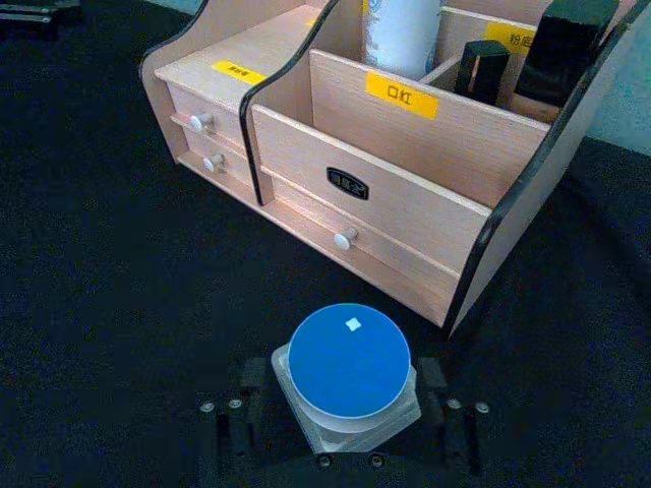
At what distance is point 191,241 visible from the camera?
300 mm

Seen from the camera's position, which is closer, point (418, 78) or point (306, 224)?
point (418, 78)

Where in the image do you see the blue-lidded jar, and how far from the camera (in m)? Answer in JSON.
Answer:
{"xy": [349, 361], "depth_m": 0.173}

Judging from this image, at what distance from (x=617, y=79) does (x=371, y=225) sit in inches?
10.77

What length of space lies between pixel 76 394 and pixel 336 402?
0.528 feet

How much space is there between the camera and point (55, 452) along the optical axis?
207 millimetres

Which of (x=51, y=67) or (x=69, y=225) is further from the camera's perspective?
(x=51, y=67)

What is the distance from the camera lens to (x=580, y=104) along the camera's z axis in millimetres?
189

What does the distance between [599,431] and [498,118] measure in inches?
6.58

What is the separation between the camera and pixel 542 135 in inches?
7.78

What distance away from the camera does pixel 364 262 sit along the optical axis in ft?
0.89

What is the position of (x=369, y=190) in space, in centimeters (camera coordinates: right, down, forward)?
(2.6, -3.0, 22.2)

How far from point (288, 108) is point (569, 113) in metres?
0.17

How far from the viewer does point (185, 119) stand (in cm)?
32.3

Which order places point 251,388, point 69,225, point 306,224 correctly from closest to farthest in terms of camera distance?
point 251,388 → point 306,224 → point 69,225

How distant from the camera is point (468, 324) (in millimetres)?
242

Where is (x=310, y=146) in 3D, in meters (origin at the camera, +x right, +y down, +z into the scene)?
(-0.007, -0.057, 0.234)

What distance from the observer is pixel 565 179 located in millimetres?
322

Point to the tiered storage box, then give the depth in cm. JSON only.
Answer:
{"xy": [407, 203], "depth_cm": 20.8}
